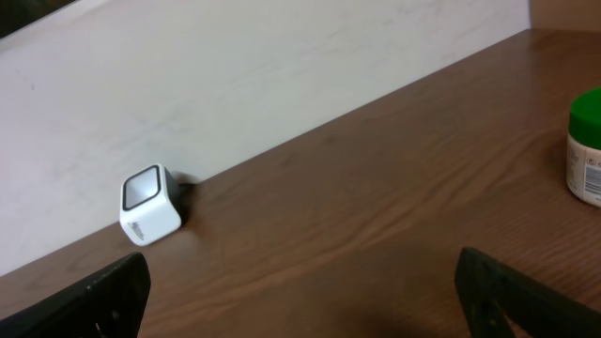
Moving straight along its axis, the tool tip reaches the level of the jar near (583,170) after 13.7 cm.
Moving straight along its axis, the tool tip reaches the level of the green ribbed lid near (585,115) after 12.2 cm.
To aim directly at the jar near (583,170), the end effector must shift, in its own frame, down.
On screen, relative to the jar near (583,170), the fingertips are lower.
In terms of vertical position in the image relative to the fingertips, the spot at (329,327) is further down.
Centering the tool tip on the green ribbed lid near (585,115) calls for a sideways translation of 18.6 cm to the right.
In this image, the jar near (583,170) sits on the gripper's right.
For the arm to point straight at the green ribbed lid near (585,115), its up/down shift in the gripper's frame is 2.0 cm up.
